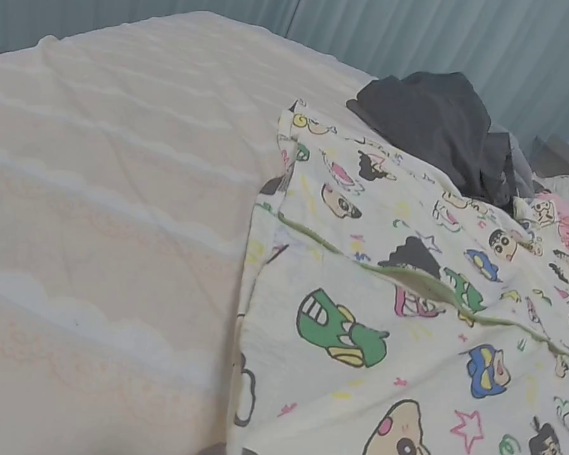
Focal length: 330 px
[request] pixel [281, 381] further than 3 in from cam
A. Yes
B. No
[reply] A.
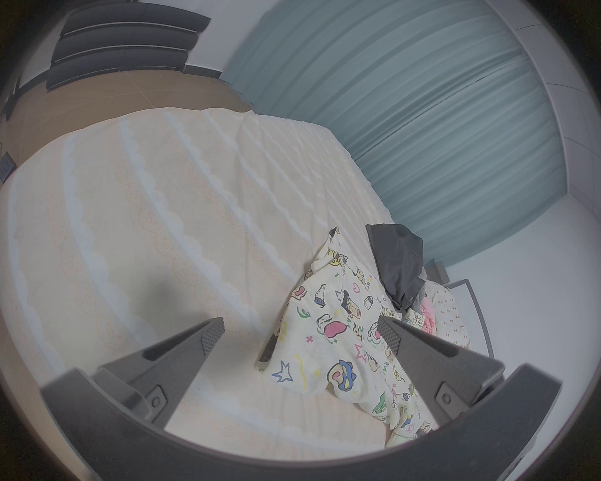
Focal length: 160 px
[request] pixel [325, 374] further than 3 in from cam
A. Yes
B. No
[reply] A.
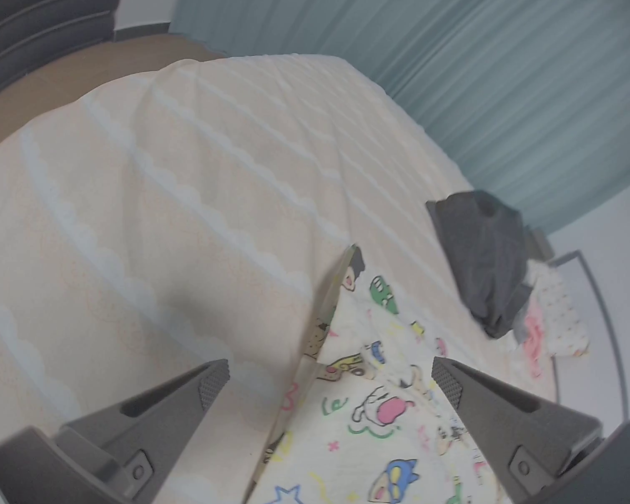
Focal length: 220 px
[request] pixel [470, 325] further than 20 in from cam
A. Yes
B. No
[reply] B.
